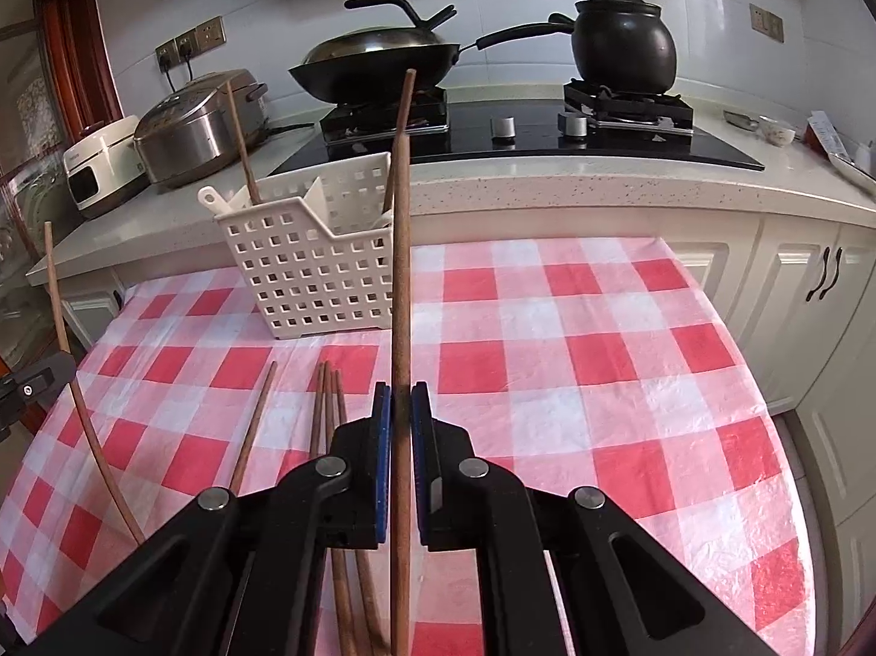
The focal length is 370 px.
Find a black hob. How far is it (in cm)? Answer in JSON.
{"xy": [467, 137], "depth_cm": 50.0}
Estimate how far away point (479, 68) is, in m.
0.786
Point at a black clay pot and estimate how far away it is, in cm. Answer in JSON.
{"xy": [624, 50], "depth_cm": 42.7}
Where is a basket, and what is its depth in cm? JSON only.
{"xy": [316, 266], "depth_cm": 31.2}
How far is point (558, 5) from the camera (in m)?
0.630
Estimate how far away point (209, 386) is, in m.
0.336
